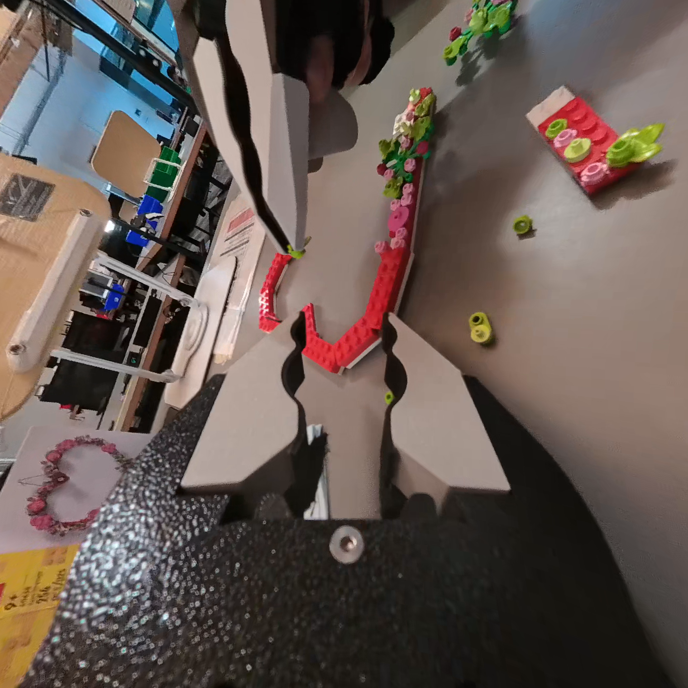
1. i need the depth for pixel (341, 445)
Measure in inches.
6.8
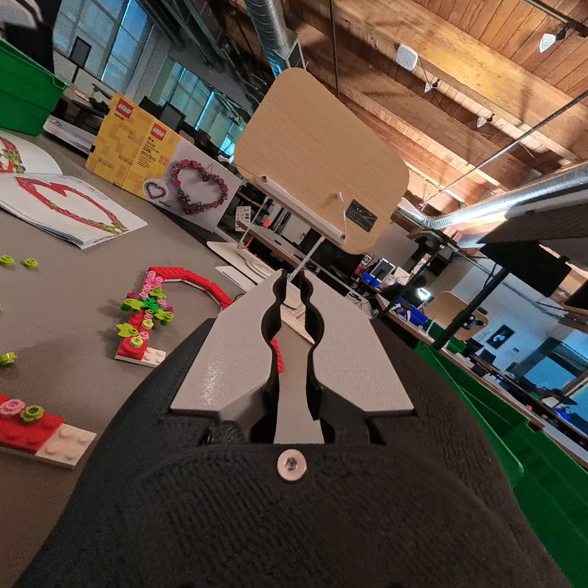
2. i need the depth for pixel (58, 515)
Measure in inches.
3.9
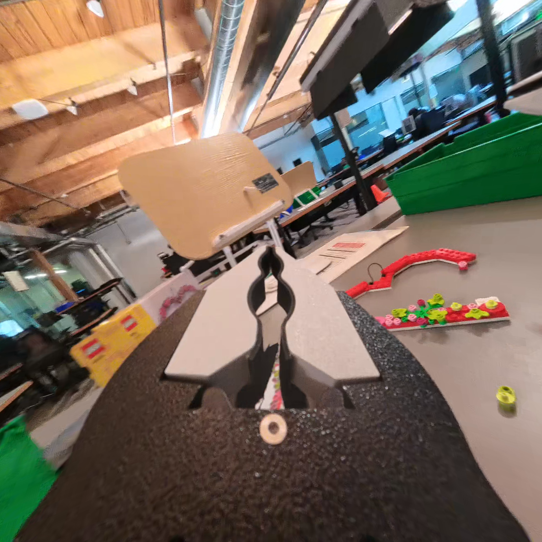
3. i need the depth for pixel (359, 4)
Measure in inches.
16.3
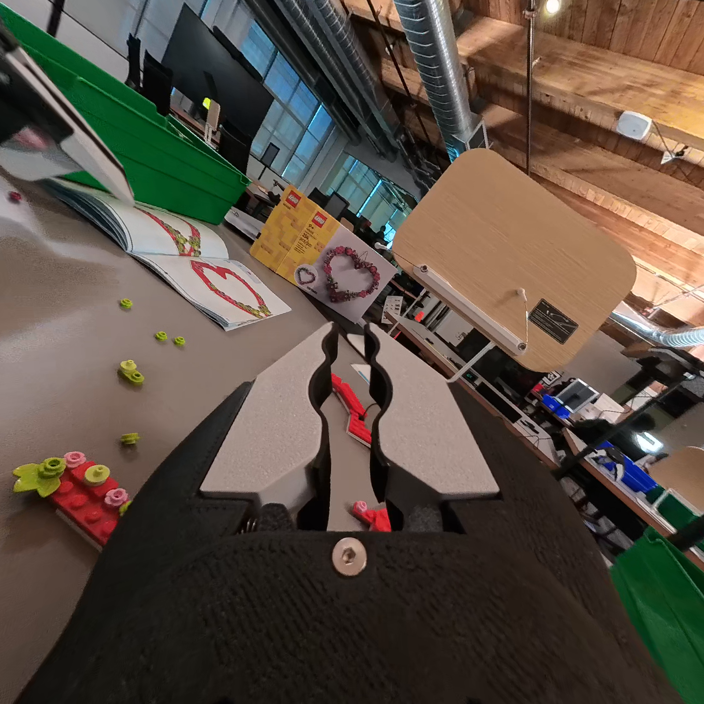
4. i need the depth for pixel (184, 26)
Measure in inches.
162.1
